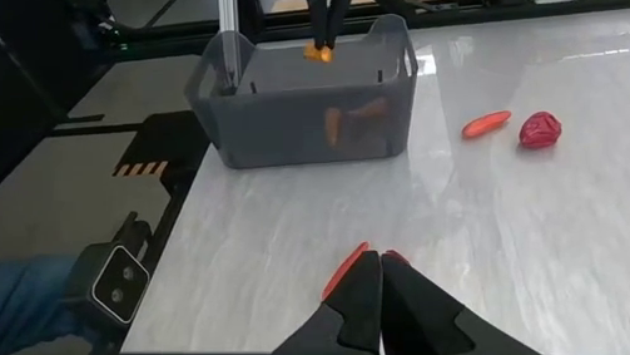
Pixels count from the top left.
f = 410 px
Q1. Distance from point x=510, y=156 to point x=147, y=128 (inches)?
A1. Approx. 81.8 in

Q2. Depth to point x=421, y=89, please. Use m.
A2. Approx. 0.455 m

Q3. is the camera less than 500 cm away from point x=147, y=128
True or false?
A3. True

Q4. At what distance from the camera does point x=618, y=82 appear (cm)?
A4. Approx. 40.2 cm

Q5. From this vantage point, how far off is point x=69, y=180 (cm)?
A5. Approx. 193.0 cm

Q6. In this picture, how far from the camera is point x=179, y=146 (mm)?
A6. Approx. 1971 mm

